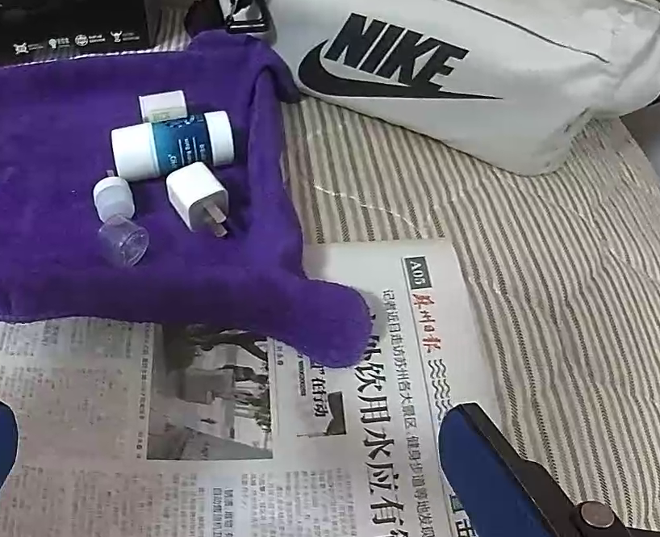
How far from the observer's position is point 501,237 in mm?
322

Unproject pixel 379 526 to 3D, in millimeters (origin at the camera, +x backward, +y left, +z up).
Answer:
(-205, -27, -116)

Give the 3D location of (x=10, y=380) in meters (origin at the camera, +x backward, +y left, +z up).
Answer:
(-0.219, 0.167, -0.062)

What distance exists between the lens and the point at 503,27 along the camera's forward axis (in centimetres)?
28.2

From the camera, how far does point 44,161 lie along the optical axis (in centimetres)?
30.6

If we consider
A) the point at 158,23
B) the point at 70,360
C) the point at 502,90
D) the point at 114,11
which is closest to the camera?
the point at 70,360

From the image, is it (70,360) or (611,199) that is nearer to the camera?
(70,360)

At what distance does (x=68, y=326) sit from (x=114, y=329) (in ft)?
0.091

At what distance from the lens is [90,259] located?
0.265 metres

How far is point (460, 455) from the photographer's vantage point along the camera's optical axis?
0.103 m

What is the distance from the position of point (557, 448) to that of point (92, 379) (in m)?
0.252

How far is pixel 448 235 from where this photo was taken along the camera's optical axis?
0.316 m

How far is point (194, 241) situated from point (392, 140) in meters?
0.172

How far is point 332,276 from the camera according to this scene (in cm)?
28.2

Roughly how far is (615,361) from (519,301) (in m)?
0.079

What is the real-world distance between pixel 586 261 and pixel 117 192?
0.317 metres

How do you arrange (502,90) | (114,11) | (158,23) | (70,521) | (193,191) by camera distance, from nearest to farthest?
(70,521) < (193,191) < (502,90) < (114,11) < (158,23)

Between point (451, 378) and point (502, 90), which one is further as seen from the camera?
point (502, 90)

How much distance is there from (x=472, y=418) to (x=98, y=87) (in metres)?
0.363

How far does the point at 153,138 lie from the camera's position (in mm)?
281

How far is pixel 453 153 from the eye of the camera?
36.7cm

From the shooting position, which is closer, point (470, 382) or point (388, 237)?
point (470, 382)

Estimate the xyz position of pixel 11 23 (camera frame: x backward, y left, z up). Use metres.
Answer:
(-0.346, 0.282, 0.230)
